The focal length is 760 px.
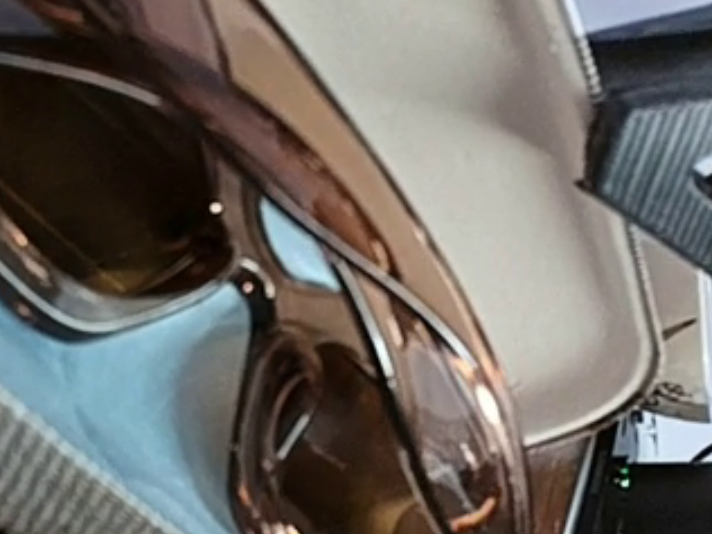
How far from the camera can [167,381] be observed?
8.6cm

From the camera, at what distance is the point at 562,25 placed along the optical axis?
0.292ft

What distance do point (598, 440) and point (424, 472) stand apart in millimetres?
334

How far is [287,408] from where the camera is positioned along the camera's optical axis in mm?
91

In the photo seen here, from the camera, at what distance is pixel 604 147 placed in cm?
9.6

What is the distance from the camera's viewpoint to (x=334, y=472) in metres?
0.09

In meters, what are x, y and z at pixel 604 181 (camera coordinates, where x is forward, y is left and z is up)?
(0.098, -0.033, 0.012)

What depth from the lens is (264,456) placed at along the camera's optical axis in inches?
3.52

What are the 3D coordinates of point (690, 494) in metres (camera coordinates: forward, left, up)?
(0.350, -0.172, -0.114)

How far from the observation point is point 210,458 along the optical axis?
0.09 metres

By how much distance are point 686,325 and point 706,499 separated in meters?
0.09

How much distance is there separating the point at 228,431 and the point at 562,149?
60mm

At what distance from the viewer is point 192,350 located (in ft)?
0.29

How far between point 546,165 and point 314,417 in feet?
0.16

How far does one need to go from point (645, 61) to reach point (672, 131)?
0.02 metres

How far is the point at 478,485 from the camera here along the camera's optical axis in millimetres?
96

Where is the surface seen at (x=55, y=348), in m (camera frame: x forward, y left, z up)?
(0.079, 0.033, -0.009)
